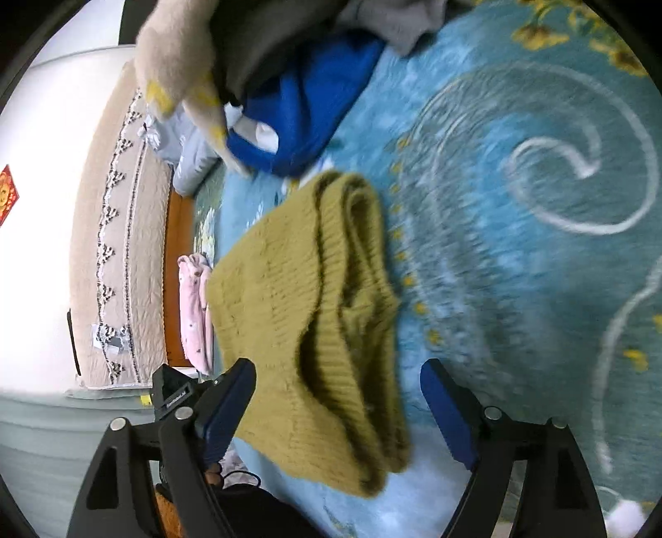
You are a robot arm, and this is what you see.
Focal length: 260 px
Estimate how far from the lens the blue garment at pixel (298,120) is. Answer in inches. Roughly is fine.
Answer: About 8 inches from the camera.
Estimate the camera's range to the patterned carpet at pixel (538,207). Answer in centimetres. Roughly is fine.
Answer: About 8 centimetres from the camera.
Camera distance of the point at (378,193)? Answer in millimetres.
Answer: Its depth is about 157 millimetres.
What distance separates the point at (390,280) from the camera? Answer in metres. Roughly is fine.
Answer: About 0.15 metres from the camera.
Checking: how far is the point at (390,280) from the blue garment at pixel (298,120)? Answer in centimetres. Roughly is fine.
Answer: That's roughly 17 centimetres.
